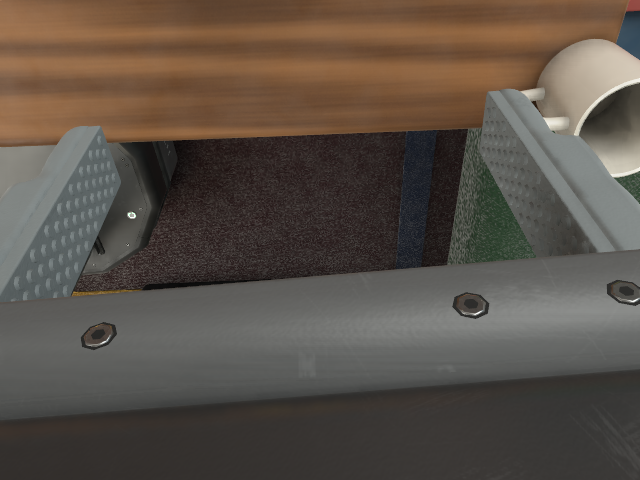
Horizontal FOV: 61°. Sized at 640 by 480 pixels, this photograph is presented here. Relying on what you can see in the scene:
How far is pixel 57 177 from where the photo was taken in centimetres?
13.4

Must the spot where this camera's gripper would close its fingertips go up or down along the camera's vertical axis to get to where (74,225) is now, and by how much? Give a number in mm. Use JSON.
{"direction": "down", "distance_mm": 27}

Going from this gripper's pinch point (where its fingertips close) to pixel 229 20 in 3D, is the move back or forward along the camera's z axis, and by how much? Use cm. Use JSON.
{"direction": "forward", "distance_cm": 31.3}

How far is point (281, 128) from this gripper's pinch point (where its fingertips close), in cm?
38.9

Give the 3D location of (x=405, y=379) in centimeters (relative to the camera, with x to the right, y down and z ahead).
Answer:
(1.0, 1.7, 6.5)

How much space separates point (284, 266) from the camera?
1.663m

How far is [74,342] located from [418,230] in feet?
5.061

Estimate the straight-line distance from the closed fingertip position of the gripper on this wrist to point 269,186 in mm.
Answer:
1332

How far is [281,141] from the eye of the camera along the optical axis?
139.7 centimetres

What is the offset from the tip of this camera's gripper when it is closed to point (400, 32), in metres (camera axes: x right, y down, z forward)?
(0.079, -0.156, 0.324)

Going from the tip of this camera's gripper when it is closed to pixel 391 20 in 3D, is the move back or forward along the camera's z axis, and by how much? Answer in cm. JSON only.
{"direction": "forward", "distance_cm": 31.7}

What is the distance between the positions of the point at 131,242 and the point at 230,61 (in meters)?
0.883

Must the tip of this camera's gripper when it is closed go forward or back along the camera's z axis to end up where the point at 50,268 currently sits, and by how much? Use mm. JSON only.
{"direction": "back", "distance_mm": 41}

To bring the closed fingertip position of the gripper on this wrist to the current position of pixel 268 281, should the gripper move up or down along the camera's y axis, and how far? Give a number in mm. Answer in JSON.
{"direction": "down", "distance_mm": 36}

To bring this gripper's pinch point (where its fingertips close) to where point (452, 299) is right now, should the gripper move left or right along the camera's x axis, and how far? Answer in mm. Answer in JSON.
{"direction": "right", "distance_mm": 25}

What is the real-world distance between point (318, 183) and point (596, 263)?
1412 millimetres

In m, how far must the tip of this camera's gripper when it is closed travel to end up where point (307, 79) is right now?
0.369

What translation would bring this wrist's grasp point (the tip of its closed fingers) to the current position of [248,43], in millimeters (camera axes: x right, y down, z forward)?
(-57, -147, 326)

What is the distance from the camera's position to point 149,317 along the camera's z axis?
7.5cm

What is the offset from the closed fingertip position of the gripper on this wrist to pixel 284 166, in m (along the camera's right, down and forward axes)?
(-0.088, -0.166, 1.282)
